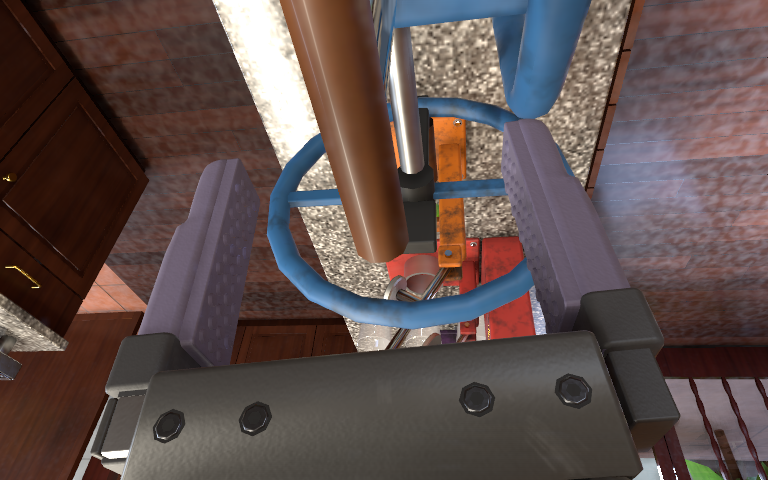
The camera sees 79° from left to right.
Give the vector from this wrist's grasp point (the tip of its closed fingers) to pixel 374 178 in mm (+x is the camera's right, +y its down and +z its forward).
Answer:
(0, 3, 6)

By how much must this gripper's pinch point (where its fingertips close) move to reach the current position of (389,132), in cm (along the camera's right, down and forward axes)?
(0.4, -0.9, 0.2)

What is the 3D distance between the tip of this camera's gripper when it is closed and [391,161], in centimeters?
0.9

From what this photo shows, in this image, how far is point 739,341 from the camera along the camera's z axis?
3016 mm

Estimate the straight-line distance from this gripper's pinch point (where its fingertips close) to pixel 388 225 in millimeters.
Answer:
28

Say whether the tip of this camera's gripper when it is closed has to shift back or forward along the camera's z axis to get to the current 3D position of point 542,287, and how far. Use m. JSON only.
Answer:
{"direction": "back", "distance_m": 0.031}

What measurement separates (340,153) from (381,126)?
13 mm

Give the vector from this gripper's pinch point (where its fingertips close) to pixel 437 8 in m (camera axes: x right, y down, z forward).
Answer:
(0.027, -0.084, 0.084)

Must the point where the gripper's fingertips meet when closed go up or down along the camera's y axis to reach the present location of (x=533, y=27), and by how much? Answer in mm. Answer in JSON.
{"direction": "up", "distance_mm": 74}

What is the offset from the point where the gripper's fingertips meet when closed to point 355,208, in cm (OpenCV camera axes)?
(-0.6, 1.1, 1.5)

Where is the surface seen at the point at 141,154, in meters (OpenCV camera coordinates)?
(-1.077, -0.380, 2.090)

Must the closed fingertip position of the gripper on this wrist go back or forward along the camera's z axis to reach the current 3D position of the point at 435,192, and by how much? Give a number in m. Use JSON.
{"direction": "forward", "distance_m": 0.195}

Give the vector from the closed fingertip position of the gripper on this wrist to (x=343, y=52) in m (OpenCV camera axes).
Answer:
(-0.006, -0.021, -0.024)

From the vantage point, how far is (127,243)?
8.572 ft

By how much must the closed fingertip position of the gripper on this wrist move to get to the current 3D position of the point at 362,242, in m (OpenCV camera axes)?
(-0.004, 0.022, 0.029)

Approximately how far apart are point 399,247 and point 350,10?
0.081 meters

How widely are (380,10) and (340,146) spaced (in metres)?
0.077

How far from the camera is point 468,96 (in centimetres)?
73.6

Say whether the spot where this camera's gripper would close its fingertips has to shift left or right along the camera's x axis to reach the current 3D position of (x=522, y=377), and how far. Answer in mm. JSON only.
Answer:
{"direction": "right", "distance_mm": 22}

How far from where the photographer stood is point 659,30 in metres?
1.527
